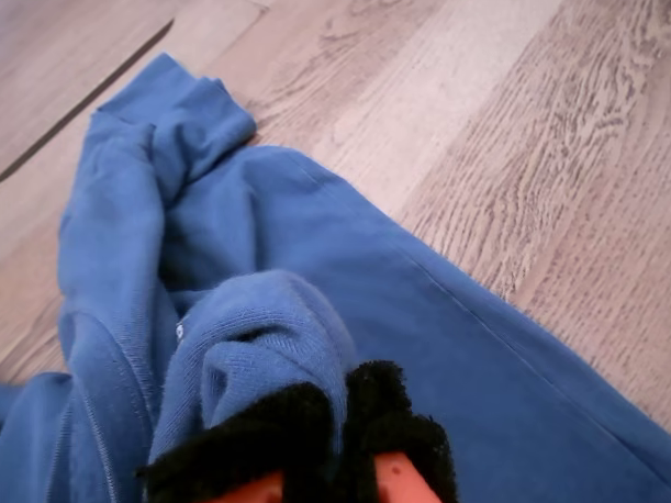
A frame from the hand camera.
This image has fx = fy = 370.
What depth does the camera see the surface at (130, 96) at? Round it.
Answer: About 28 centimeters.
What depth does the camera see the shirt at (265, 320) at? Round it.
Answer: About 11 centimeters.
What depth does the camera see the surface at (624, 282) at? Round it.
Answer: About 17 centimeters.
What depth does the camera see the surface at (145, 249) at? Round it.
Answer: About 17 centimeters.
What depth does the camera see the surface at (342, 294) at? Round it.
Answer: About 19 centimeters.
